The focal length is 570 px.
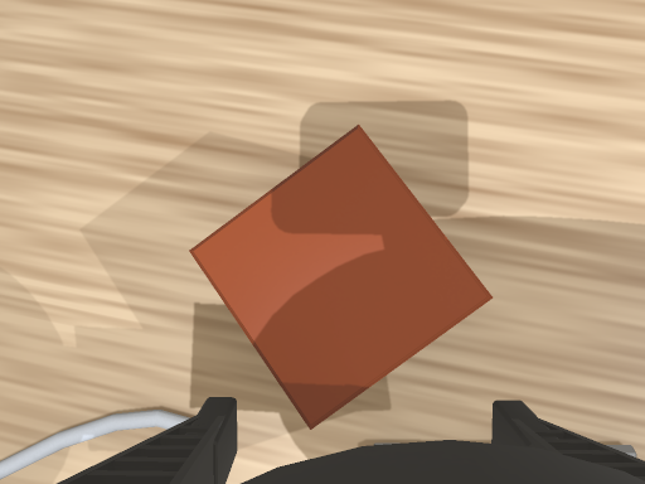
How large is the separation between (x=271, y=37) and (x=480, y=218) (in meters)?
0.101

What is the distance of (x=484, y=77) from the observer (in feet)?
0.654

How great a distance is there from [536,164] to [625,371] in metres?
0.073

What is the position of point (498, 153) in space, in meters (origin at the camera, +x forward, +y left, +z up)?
(0.196, -0.060, 0.030)

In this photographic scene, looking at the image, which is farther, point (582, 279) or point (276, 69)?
point (276, 69)

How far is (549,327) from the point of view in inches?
7.37

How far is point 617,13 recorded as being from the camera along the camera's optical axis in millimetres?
196

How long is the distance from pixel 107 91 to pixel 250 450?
142mm

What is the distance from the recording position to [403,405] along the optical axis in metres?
0.190

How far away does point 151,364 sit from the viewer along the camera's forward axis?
203 millimetres

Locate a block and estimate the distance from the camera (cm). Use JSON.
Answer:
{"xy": [338, 276], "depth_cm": 14.2}

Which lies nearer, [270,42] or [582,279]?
[582,279]

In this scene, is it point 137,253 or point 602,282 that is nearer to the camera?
point 602,282

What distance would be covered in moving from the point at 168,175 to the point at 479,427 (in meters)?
0.140

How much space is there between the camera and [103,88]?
0.713 ft

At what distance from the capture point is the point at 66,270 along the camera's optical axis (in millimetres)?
211

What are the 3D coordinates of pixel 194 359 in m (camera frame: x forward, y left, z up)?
(0.201, 0.045, -0.042)

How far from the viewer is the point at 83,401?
20.4 centimetres
